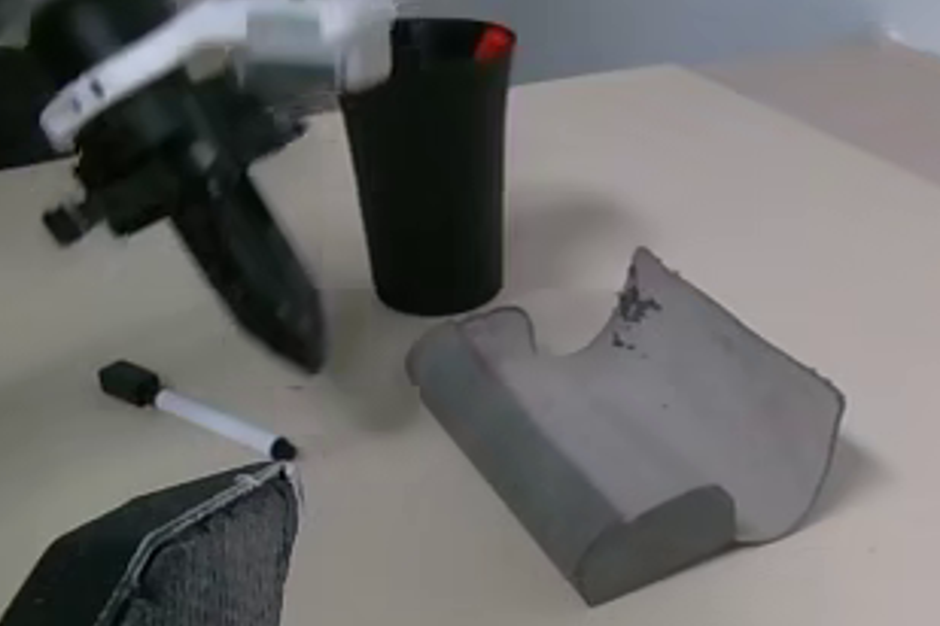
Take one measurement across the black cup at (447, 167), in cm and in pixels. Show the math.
Real size ≈ 6.4 cm
Edges: (354, 163), (503, 170)
Apparent size = √((503 - 354)² + (170 - 163)²) = 149 px
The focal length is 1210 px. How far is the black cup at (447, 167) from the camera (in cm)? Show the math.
Distance = focal length · real size / apparent size = 1210 · 6.4 / 149 = 52.0 cm
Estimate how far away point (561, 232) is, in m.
0.608
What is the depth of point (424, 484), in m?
0.419
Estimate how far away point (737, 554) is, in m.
0.386
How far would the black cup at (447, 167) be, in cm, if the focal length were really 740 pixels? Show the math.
Distance = focal length · real size / apparent size = 740 · 6.4 / 149 = 31.8 cm
